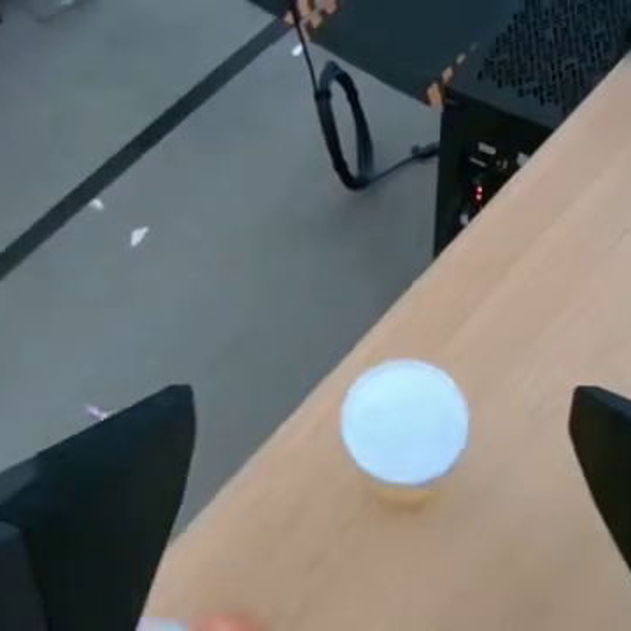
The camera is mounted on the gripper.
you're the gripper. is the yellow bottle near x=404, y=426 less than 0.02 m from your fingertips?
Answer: yes
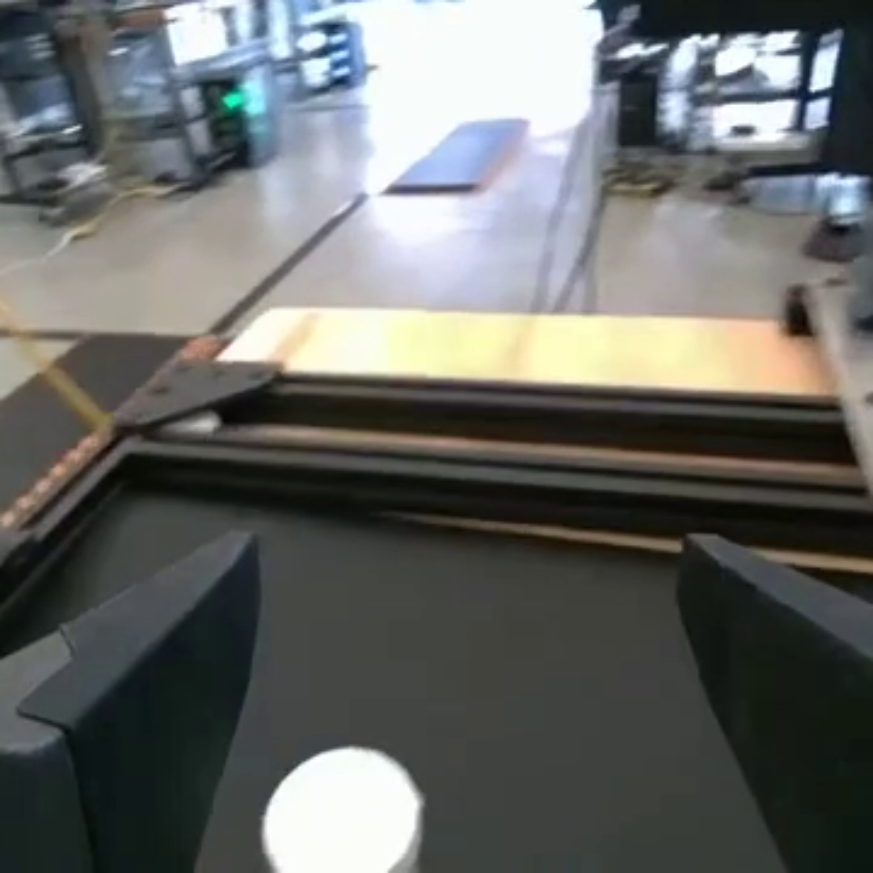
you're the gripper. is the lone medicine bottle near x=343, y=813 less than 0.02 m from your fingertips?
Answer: no
